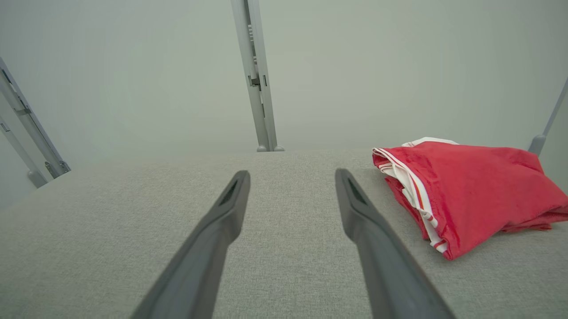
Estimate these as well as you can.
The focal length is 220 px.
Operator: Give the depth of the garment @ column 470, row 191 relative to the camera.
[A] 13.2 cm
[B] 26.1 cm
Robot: B
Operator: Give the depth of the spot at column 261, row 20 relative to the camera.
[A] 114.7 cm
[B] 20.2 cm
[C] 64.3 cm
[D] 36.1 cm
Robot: C
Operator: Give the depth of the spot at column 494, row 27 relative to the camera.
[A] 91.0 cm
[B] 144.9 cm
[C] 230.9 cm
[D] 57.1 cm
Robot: D
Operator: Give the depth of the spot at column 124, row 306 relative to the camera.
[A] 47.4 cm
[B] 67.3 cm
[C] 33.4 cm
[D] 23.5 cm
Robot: D
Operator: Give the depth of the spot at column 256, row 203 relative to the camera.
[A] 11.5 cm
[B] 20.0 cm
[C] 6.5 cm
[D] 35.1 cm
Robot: D
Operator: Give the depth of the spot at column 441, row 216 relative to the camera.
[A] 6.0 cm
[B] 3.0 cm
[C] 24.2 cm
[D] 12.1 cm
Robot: C
